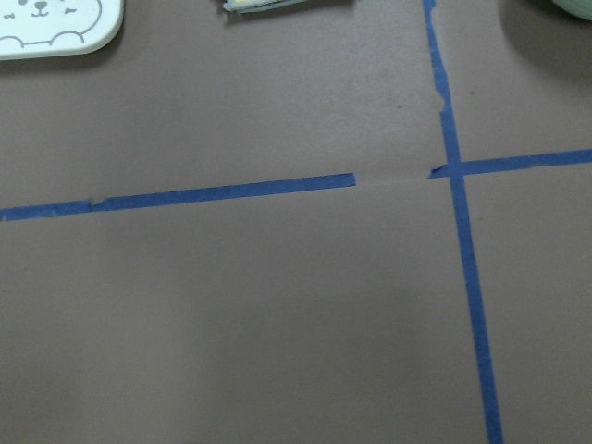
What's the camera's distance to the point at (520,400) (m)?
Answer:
Estimated at 0.28 meters.
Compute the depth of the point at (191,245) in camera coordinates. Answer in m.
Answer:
The camera is 0.31 meters from the point at (191,245).
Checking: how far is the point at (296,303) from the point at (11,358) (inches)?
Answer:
Somewhere around 8 inches.
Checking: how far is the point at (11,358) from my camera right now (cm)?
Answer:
About 30 centimeters from the camera.
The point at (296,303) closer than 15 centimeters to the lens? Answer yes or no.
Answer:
No.
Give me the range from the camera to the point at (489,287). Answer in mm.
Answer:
It's 292 millimeters away.
